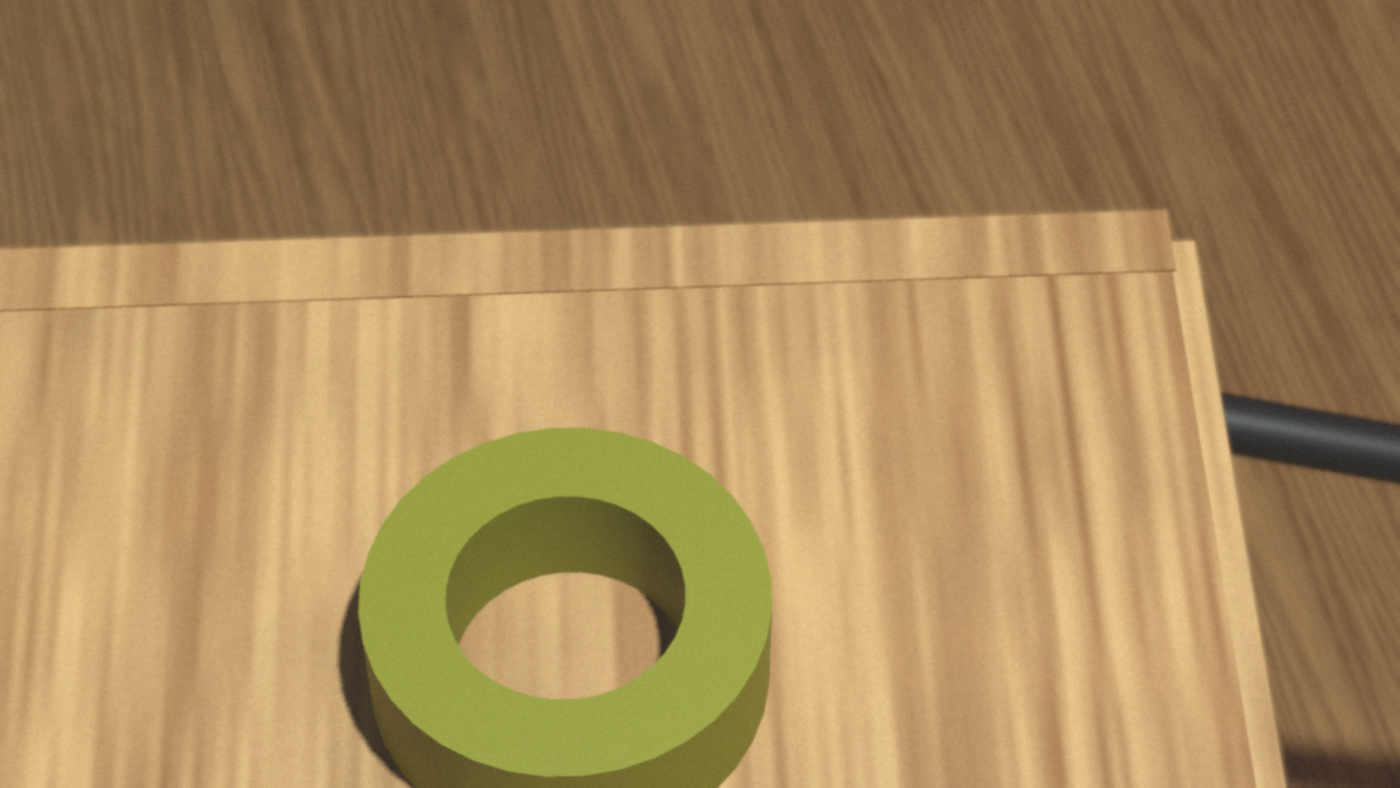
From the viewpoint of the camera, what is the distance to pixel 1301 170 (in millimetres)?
1010

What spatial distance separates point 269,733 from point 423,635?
0.096 ft

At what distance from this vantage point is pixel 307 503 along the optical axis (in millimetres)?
474

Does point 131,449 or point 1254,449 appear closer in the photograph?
point 131,449

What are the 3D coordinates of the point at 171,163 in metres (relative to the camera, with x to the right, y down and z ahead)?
(-0.161, -0.070, 1.011)

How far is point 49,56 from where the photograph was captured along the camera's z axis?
1037 mm

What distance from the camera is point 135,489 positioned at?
475 millimetres

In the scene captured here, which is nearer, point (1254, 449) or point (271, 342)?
point (271, 342)

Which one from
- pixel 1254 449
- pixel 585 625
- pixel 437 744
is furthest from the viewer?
pixel 1254 449

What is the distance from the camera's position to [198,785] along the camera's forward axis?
1.467ft

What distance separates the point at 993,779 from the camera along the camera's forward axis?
44.8 cm

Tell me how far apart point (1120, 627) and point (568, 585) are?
77mm

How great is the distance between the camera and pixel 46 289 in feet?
1.63

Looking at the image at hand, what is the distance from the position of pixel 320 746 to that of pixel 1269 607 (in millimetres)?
512

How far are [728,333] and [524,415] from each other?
33 millimetres

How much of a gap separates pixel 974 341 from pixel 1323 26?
585mm

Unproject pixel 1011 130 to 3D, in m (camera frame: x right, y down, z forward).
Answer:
(0.095, -0.081, 1.019)

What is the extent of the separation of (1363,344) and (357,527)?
1.825ft

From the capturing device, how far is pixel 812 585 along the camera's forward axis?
0.47 meters

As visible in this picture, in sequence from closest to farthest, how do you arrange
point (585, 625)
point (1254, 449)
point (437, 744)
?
point (437, 744), point (585, 625), point (1254, 449)

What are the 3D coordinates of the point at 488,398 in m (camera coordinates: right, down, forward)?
(-0.031, 0.001, 0.485)

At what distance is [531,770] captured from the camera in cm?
42.7
